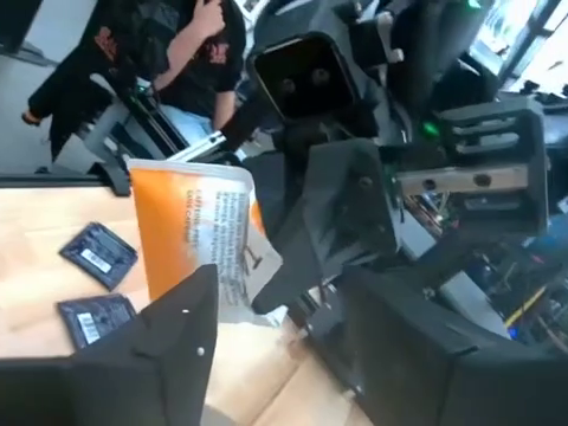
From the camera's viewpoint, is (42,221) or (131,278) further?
(131,278)

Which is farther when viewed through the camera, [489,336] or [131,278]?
[131,278]

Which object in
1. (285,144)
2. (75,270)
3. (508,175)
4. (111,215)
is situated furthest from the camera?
(111,215)

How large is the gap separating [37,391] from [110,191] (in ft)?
1.630

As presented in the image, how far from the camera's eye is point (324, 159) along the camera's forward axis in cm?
17.2

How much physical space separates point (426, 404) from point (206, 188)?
9.1cm

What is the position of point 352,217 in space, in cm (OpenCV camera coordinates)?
(3.1, 0.2, 18.2)

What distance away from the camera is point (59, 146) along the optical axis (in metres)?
1.464

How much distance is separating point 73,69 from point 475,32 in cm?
148.8

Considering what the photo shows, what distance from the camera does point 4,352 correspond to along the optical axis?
25.9 centimetres

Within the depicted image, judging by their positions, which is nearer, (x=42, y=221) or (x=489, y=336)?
(x=489, y=336)

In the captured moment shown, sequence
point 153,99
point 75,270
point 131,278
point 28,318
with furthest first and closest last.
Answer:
point 153,99 > point 131,278 > point 75,270 > point 28,318

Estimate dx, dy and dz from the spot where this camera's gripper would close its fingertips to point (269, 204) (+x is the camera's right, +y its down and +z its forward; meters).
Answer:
(-0.007, -0.023, 0.069)

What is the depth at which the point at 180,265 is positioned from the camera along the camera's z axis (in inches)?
5.23

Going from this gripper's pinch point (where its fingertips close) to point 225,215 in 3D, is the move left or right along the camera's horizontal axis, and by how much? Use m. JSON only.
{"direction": "left", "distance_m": 0.021}

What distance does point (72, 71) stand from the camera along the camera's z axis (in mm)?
1343

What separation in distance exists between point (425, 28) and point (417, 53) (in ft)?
0.041

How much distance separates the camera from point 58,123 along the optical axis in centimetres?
143.1

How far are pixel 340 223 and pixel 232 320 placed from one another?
0.068 m

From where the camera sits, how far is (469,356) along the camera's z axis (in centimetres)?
6.2

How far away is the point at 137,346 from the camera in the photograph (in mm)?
59

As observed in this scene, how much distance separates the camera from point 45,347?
28.4cm

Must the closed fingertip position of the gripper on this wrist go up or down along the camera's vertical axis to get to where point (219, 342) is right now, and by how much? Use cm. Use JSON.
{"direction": "down", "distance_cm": 13.1}

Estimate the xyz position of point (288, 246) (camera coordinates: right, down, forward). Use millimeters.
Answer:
(1, 13, 152)

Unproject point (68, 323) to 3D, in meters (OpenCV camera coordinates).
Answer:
(-0.185, 0.095, 0.311)

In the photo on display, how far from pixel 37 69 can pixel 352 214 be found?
8.362 ft

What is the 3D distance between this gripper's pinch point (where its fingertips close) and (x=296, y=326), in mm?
511
